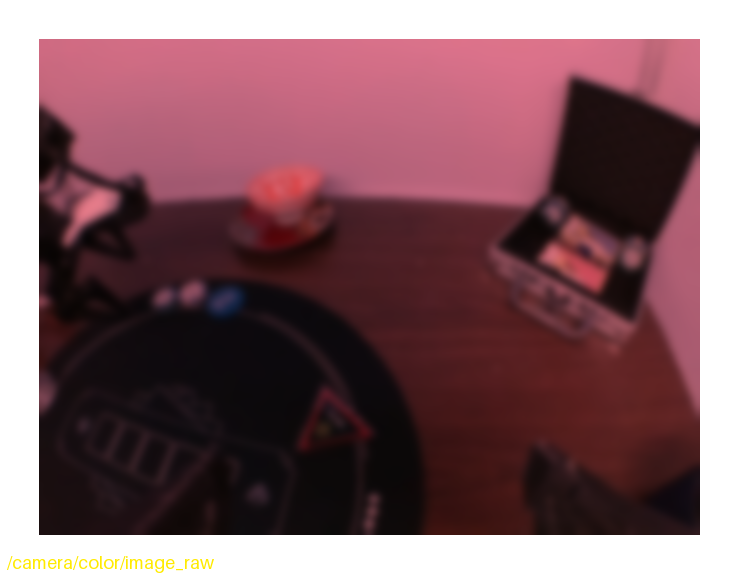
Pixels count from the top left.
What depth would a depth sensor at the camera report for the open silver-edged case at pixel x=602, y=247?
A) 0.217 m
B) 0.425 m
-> B
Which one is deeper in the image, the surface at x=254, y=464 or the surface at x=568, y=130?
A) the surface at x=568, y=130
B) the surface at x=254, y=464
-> A
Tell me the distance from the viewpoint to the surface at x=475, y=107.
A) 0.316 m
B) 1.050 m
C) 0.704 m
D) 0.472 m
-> D
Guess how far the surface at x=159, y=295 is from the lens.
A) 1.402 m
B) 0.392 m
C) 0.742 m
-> B
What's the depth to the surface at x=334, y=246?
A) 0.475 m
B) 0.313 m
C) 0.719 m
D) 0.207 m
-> A
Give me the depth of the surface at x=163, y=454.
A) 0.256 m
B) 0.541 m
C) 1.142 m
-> A
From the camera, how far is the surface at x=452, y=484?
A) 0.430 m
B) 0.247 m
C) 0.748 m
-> B
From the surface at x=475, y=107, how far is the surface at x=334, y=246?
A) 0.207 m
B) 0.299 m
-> B
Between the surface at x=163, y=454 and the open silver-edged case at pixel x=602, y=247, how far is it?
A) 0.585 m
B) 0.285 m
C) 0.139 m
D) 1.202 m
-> A
